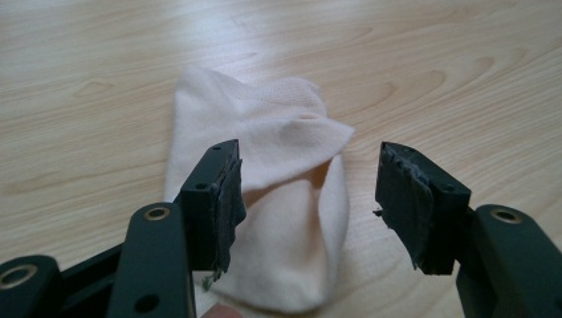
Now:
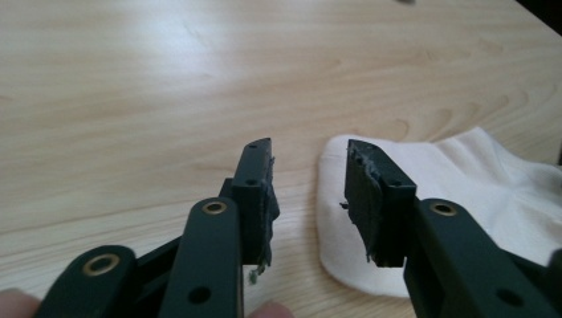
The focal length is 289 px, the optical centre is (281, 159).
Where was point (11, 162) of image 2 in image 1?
[116, 126]
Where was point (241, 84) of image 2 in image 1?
[282, 56]
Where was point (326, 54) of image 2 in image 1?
[358, 24]
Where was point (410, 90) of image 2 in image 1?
[445, 45]
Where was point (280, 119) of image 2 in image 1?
[318, 81]
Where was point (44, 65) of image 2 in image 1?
[129, 60]
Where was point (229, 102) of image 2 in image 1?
[273, 71]
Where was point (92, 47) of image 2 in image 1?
[160, 43]
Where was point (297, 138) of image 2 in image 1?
[335, 94]
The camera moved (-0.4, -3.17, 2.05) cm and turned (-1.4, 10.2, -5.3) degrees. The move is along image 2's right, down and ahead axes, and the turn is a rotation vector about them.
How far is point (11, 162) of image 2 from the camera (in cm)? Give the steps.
Match in image 1: (116, 126)
Lens distortion: small
With the camera's turn undone = (116, 126) rotated by (1.4, -10.2, 5.3) degrees = (43, 94)
Shift in y = 94 - 162 = -68 px
Pixels from centre = 94 - 159 = -65 px
Depth = (focal length * move down - pixels from centre * move ahead) / shift = (289 * (-3.17) - (-65) * 2.05) / (-68) = (-916.13 - (-133.25)) / (-68) = -782.88 / (-68) = 11.5 cm
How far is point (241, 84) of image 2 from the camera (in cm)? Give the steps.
Match in image 1: (282, 56)
Lens distortion: small
With the camera's turn undone = (282, 56) rotated by (1.4, -10.2, 5.3) degrees = (240, 45)
Shift in y = 45 - 84 = -39 px
Pixels from centre = 45 - 159 = -114 px
Depth = (focal length * move down - pixels from centre * move ahead) / shift = (289 * (-3.17) - (-114) * 2.05) / (-39) = (-916.13 - (-233.7)) / (-39) = -682.43 / (-39) = 17.5 cm
